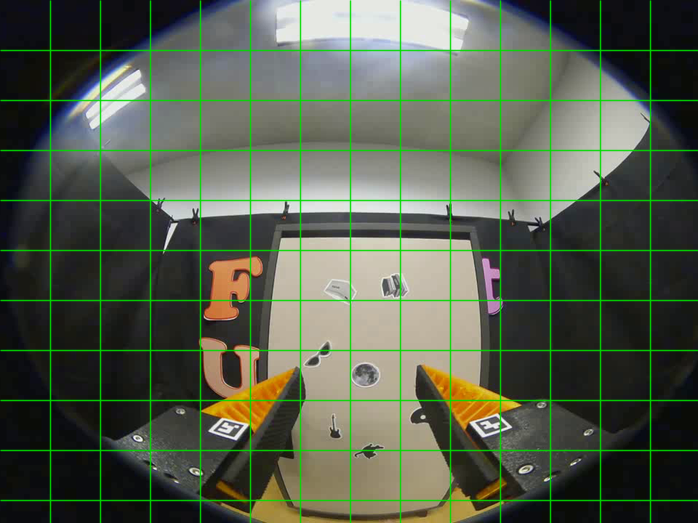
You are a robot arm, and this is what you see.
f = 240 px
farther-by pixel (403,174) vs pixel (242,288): 62.3cm
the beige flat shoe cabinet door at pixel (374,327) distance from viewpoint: 35.1cm
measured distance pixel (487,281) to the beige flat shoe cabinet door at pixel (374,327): 93.9cm
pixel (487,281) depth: 103.3cm
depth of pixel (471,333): 33.0cm
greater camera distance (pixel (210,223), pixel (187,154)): pixel (187,154)
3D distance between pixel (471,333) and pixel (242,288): 96.3cm
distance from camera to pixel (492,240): 114.1cm
